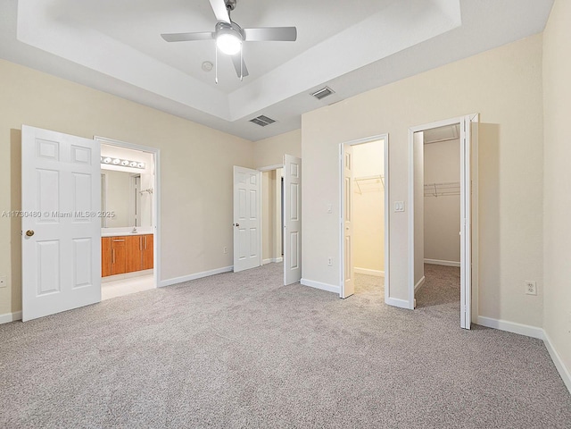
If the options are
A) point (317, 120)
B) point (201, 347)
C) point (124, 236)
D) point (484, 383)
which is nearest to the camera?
point (484, 383)

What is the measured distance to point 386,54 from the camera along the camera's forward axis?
8.51 feet

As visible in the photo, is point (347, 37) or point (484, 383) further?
point (347, 37)

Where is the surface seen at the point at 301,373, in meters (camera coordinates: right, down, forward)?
(0.11, 1.11, 1.77)

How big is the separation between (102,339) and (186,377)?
1132 mm

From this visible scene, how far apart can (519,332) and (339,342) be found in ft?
5.51

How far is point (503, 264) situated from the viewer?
241cm

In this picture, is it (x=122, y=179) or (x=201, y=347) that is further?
(x=122, y=179)

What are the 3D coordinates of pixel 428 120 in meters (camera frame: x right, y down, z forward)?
(1.62, -1.07, 2.86)

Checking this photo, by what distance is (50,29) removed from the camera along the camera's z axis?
2.50 metres

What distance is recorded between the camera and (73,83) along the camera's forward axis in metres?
3.12

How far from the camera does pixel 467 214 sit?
7.87ft

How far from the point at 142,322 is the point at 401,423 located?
8.20 ft

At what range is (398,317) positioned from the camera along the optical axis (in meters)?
2.72

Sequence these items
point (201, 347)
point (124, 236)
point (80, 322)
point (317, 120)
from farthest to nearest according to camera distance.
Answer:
1. point (124, 236)
2. point (317, 120)
3. point (80, 322)
4. point (201, 347)

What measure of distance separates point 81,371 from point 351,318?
7.72ft

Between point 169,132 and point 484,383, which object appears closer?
point 484,383

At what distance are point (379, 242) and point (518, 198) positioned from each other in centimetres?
240

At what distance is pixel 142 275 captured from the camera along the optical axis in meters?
4.93

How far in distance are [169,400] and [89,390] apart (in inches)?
21.9

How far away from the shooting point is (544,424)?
4.35 feet

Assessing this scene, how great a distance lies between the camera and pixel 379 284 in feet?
13.2

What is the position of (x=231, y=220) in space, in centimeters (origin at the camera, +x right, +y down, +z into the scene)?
(-110, 12, 516)
